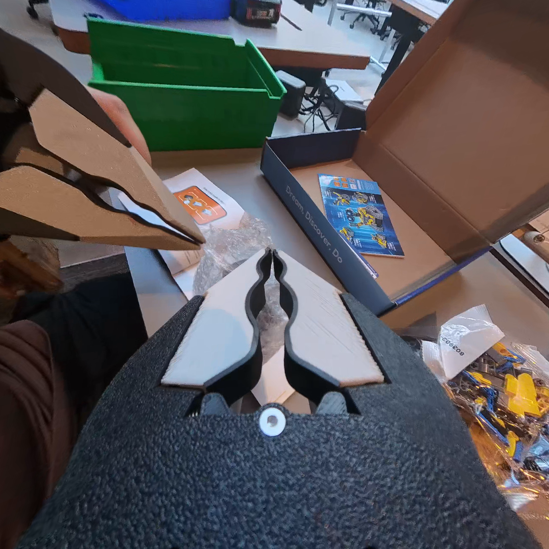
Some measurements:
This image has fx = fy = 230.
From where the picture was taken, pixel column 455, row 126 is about 377 millimetres away.
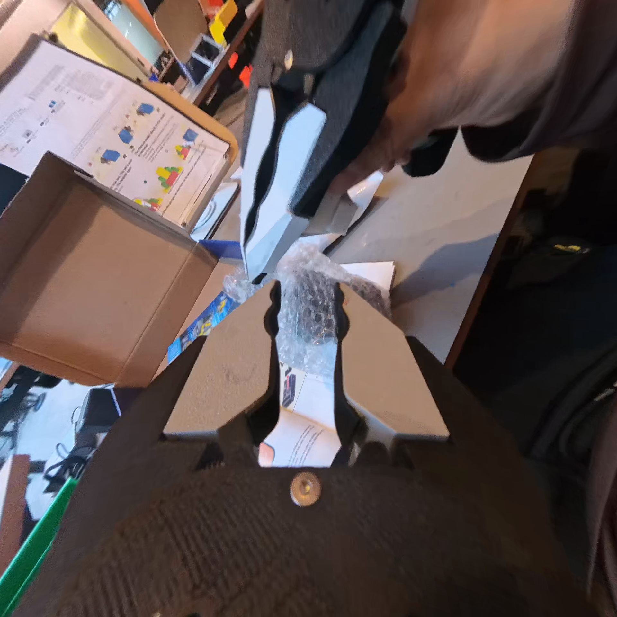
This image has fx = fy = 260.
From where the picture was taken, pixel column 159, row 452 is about 59 millimetres away.
